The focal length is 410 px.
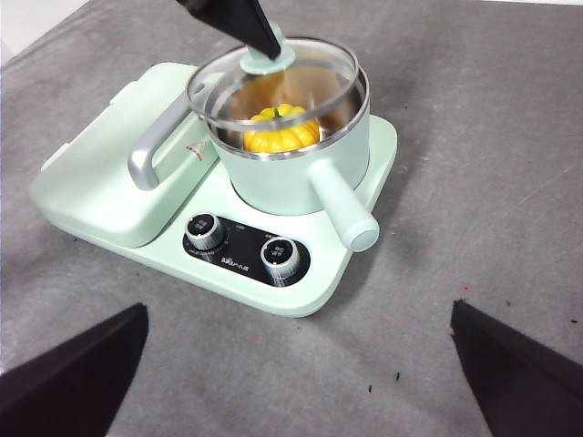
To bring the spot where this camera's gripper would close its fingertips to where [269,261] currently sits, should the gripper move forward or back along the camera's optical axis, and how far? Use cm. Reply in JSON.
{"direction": "forward", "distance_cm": 23.6}

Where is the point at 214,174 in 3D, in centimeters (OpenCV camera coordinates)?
(-9.5, -4.8, 46.1)

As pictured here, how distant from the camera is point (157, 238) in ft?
1.365

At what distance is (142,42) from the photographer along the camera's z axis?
0.779 m

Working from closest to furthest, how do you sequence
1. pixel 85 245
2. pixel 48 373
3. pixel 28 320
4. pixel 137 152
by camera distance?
pixel 48 373
pixel 137 152
pixel 28 320
pixel 85 245

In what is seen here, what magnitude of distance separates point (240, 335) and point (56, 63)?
0.690 m

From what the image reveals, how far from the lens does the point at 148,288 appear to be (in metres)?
0.449

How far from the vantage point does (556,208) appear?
42.7 cm

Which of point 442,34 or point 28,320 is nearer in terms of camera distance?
point 28,320

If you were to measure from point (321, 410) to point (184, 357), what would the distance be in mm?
140

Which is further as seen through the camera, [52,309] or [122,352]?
[52,309]

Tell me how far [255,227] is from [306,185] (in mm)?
75

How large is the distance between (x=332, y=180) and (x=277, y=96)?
124 mm

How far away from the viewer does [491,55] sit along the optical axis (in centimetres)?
59.2

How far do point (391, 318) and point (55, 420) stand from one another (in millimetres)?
337

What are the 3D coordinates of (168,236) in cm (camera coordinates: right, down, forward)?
(-13.1, 1.9, 41.4)

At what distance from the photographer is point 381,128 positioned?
460mm

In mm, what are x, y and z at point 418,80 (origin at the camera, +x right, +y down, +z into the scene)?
(170, -194, 586)

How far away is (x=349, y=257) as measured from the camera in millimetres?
388

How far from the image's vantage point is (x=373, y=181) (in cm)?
41.9

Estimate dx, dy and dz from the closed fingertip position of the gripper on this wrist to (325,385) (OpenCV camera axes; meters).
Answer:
(0.022, 0.118, 0.236)

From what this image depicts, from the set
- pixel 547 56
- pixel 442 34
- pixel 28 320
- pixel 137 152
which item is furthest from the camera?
pixel 442 34

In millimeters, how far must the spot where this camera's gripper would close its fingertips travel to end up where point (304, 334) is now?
279

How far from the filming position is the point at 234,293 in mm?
370

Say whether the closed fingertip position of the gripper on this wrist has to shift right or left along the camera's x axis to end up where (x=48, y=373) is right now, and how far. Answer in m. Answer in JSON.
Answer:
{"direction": "left", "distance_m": 0.051}

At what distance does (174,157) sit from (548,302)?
38.5cm

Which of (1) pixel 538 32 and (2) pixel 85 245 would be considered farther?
(1) pixel 538 32
